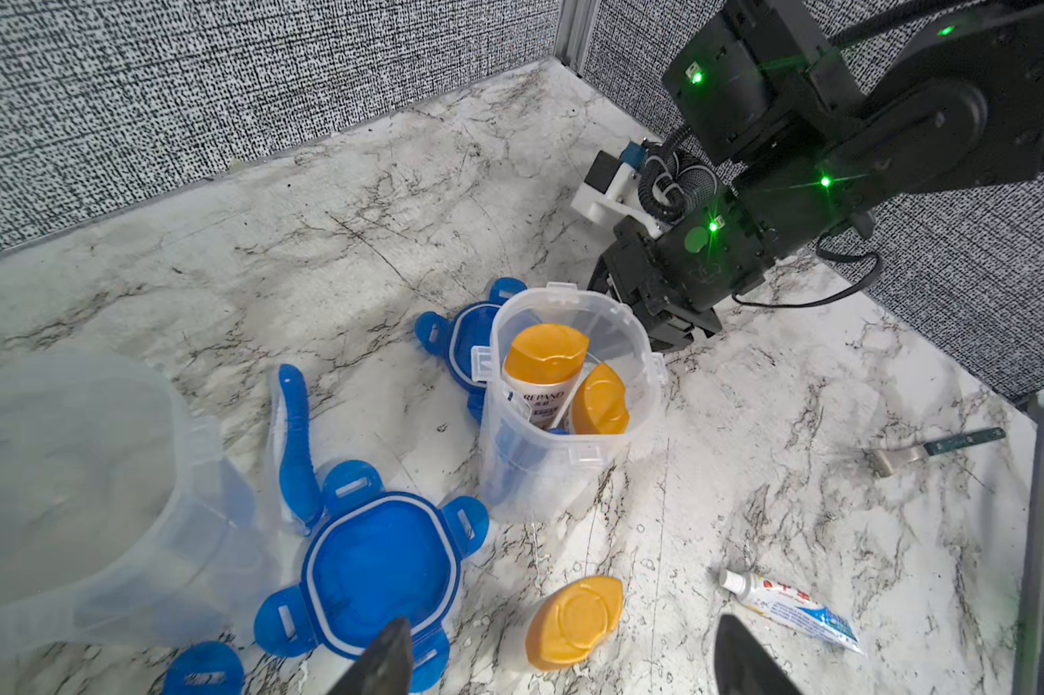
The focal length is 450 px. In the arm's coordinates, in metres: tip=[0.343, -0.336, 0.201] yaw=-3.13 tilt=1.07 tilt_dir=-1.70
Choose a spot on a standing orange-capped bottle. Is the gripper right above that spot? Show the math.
Standing orange-capped bottle: pixel (575, 619)
Spot straight below the gripper: (469, 673)
Gap right in the image ≈ 0.027 m
Gap up in the image ≈ 0.012 m
Image right, in the arm's axes = (cos(yaw), sin(yaw)) = (cos(-3.13), sin(-3.13)) = (-1.000, -0.012)
Image up, in the arm's axes = (-sin(yaw), cos(yaw)) = (0.012, -1.000)
Move = gap right · image right + gap up · image up = 0.027 · (-1.000, -0.012) + 0.012 · (0.012, -1.000) = (-0.027, -0.012) m
Goal = tip + move = (0.343, -0.336) + (-0.027, -0.012) = (0.316, -0.348) m
Distance to move = √((-0.027)² + (-0.012)²) = 0.030 m
Lined up (within 0.02 m)? 0.030 ≥ 0.02, so no
